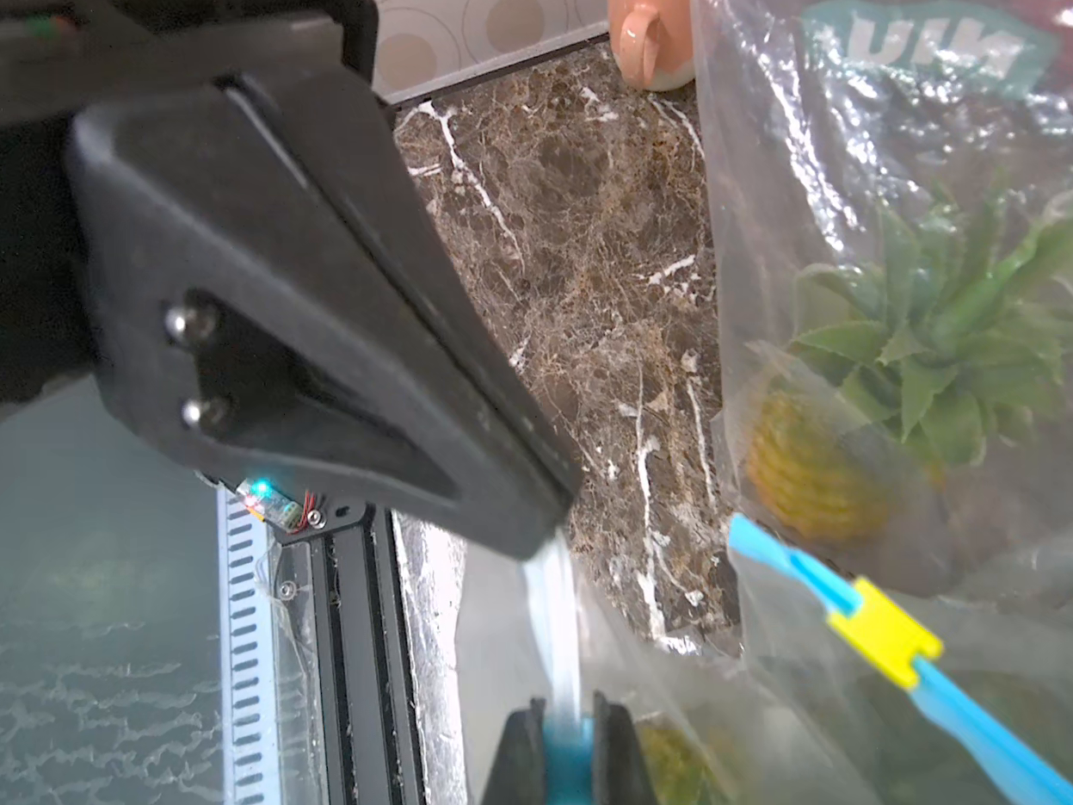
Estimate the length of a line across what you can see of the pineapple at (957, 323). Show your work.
True span ≈ 15.3 cm
Opposite edges: (747, 451), (1071, 254)
Span in pixels = √((1071 - 747)² + (451 - 254)²) = 379 px
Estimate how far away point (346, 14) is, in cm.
11.9
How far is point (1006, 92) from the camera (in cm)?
14.5
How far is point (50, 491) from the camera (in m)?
0.455
